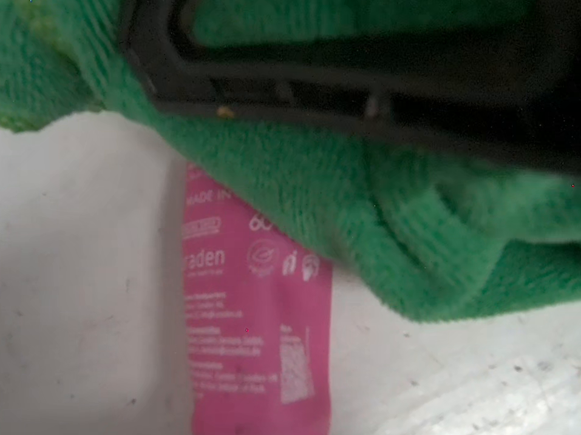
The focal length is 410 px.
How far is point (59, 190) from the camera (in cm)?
10.6
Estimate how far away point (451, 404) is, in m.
0.096
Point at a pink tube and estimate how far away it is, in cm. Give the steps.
Pixel: (255, 279)
Edge pixels: (192, 379), (328, 375)
Size in pixels = √((328 − 192)² + (379 − 375)²) = 136 px
Real size ≈ 2.8 cm
Depth = focal length × real size / size in pixels = 410 × 2.8 / 136 = 8.4 cm
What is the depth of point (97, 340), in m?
0.101
